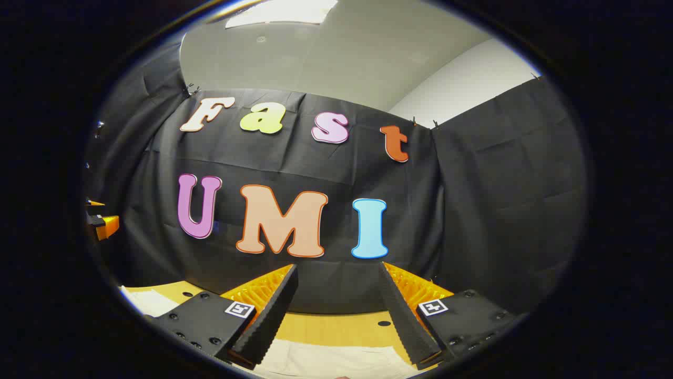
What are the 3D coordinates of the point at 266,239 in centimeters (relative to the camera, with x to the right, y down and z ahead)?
(-27.8, 20.2, 59.7)

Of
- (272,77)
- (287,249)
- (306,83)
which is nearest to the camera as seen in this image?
(287,249)

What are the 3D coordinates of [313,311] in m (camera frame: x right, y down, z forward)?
(-0.105, 0.579, 0.560)

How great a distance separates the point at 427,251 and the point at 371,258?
38.8 centimetres

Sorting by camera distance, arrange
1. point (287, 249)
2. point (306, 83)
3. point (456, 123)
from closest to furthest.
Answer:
point (287, 249) → point (456, 123) → point (306, 83)

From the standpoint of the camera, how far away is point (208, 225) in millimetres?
553

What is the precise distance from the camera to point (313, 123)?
2.500ft

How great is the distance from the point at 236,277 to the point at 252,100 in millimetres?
992

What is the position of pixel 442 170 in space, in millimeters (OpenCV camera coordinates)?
(742, -183, 1018)

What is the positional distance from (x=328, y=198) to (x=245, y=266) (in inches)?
19.08

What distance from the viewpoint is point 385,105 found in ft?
6.96

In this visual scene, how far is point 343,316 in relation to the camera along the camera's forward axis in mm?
557

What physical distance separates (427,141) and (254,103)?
119.2cm

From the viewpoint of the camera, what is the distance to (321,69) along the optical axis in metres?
1.35

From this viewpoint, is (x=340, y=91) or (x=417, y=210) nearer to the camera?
(x=417, y=210)

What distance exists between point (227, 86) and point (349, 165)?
173.2 cm

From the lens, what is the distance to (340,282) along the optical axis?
60.1 cm

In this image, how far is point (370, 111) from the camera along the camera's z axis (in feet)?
3.00

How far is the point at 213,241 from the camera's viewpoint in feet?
1.81

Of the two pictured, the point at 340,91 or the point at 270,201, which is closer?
the point at 270,201

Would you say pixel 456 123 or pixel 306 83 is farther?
pixel 306 83

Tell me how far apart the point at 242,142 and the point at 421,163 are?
1.03m

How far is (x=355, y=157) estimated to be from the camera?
775mm
